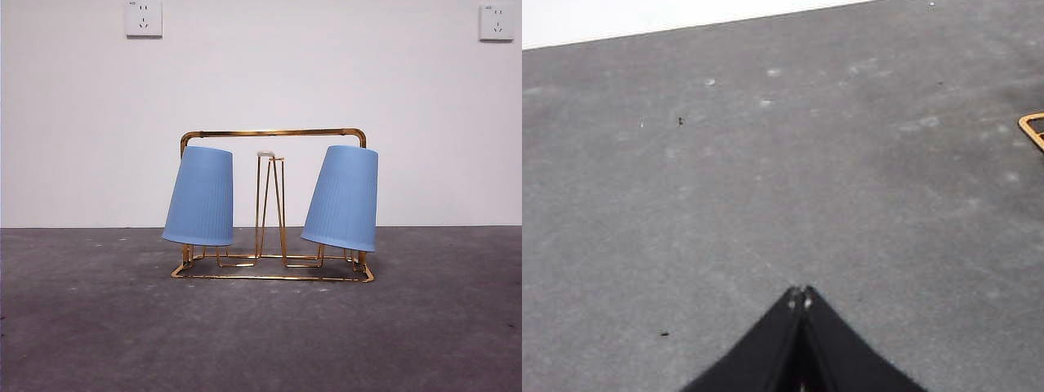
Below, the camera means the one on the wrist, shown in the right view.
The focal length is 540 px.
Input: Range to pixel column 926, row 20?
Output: around 0.620 m
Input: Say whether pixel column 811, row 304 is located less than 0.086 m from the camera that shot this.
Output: no
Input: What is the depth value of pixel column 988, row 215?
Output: around 0.326 m
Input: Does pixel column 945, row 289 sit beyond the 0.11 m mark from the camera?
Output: yes
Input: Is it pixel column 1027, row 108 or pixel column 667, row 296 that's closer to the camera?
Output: pixel column 667, row 296
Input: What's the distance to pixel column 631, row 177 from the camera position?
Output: around 0.408 m
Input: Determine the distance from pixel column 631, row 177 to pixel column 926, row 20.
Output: around 0.396 m
